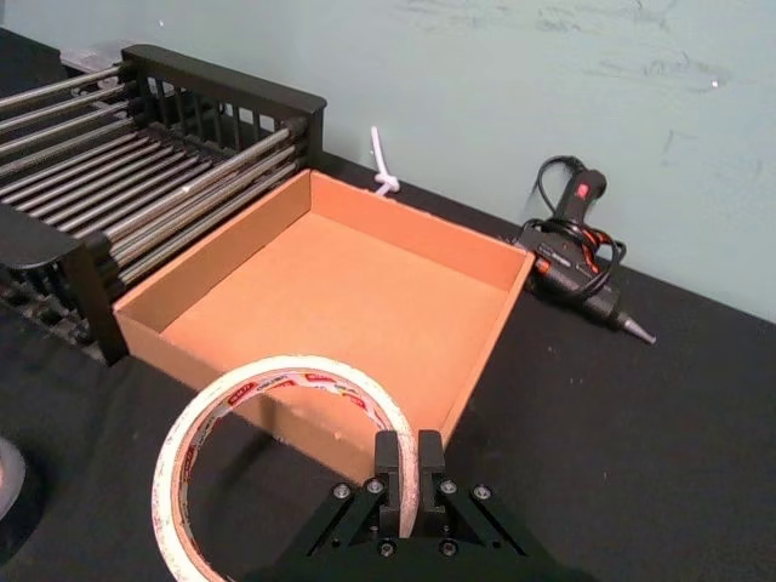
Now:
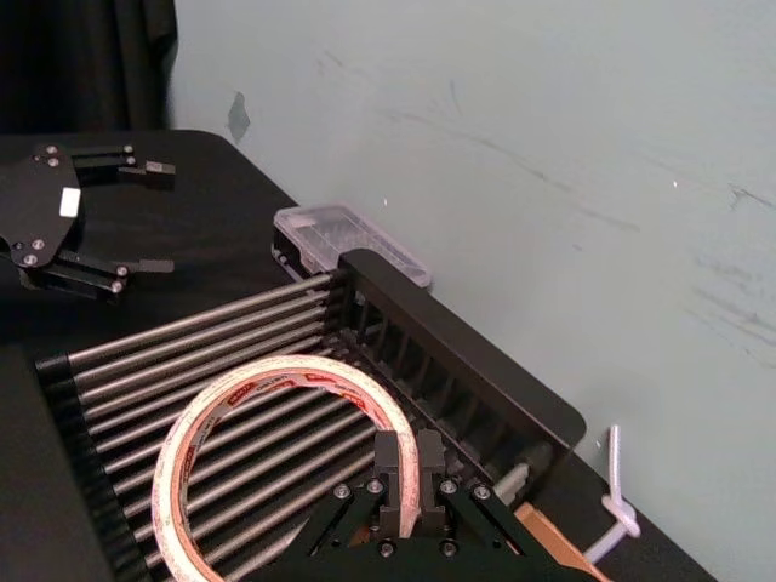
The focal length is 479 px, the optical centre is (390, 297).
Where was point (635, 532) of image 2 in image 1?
[396, 189]
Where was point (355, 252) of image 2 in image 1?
[137, 47]
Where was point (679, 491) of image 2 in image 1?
[420, 155]
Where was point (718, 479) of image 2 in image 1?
[434, 131]
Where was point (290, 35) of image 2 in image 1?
out of view
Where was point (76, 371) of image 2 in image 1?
out of view
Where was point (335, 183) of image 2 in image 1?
[111, 23]
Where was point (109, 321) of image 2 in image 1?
out of view
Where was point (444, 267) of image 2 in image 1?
[225, 61]
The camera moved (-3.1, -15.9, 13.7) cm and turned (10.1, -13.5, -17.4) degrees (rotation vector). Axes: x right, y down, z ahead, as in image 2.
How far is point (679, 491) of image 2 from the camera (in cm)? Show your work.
In image 1: (420, 155)
Lens distortion: small
With the camera's turn undone = (420, 155) rotated by (-10.1, 13.5, 17.4) degrees = (563, 270)
Parallax in y = 270 - 491 = -221 px
Pixels from centre = 270 - 297 = -27 px
Depth = (focal length * move down - pixels from centre * move ahead) / parallax = (479 * (-15.9) - (-27) * 13.7) / (-221) = (-7616.1 - (-369.9)) / (-221) = -7246.2 / (-221) = 32.8 cm
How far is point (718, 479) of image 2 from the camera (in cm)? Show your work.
In image 1: (434, 131)
Lens distortion: small
With the camera's turn undone = (434, 131) rotated by (-10.1, 13.5, 17.4) degrees = (584, 251)
Parallax in y = 251 - 479 = -228 px
Pixels from centre = 251 - 297 = -46 px
Depth = (focal length * move down - pixels from centre * move ahead) / parallax = (479 * (-15.9) - (-46) * 13.7) / (-228) = (-7616.1 - (-630.2)) / (-228) = -6985.9 / (-228) = 30.6 cm
